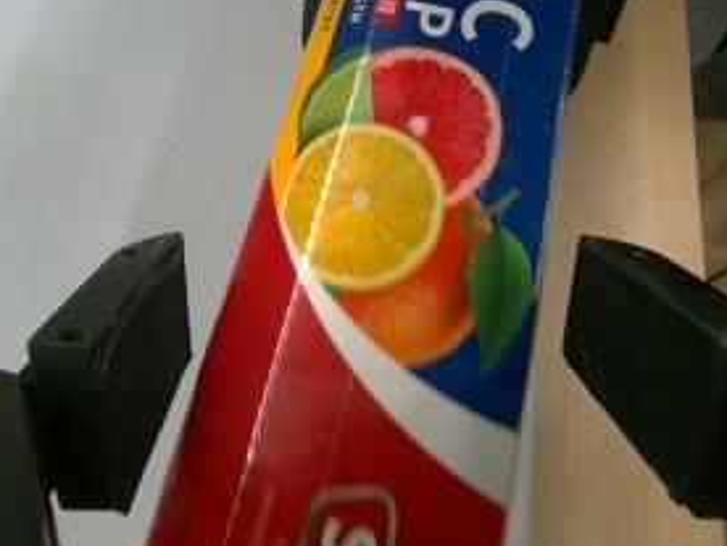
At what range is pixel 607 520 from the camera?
0.21 metres

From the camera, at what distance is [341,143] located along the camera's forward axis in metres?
0.10

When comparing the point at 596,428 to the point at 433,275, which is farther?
the point at 596,428

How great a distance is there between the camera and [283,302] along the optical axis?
0.314 ft

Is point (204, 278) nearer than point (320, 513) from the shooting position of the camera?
No

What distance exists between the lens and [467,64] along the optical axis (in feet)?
0.36

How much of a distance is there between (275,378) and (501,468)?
38 millimetres

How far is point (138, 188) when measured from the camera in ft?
0.70

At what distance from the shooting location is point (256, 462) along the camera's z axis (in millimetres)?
88

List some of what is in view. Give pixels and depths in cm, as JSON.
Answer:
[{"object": "box", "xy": [383, 275], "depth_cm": 9.7}]

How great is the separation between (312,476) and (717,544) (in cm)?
19.0

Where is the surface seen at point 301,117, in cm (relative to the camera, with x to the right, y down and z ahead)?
(-1.2, -3.0, 10.8)

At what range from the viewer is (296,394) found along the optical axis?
0.09m

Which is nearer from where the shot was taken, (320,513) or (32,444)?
(32,444)

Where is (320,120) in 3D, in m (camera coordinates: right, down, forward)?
(-0.008, -0.029, 0.107)

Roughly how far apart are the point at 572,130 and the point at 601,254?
185 millimetres

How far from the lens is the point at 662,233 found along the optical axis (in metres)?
0.25

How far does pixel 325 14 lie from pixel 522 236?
0.06 metres
